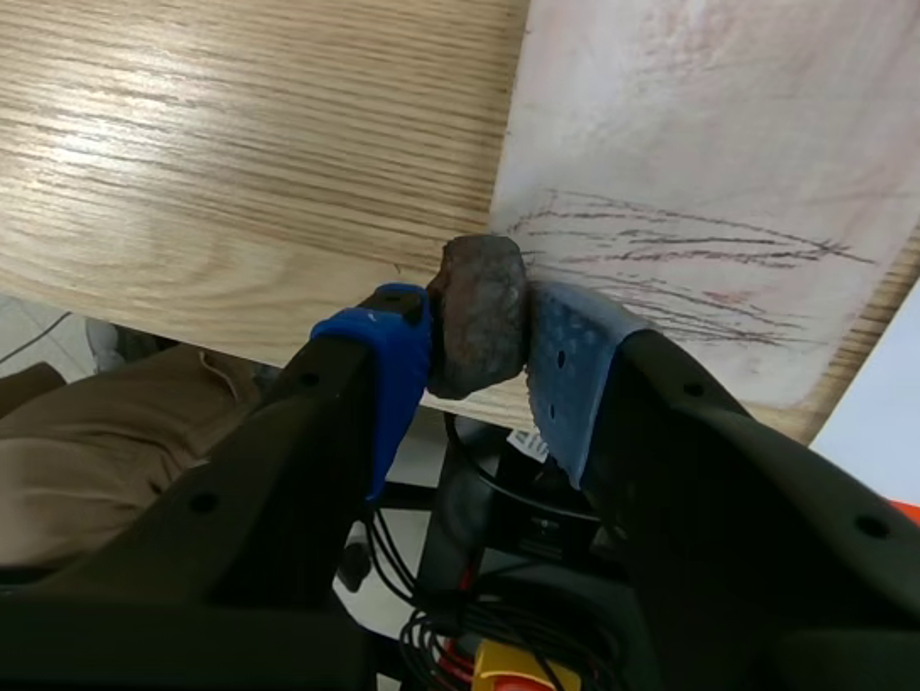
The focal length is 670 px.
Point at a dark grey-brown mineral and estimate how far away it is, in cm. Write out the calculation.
Pixel: (483, 306)
Edge pixels: (478, 235), (478, 389)
Apparent size = 389 - 235 = 154 px
Real size ≈ 3.4 cm
Depth = focal length · real size / apparent size = 670 · 3.4 / 154 = 14.8 cm
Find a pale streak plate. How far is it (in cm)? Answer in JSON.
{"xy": [704, 88], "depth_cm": 9.8}
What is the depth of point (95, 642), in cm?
5.3
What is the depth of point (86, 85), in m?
0.130
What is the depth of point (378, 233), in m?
0.135
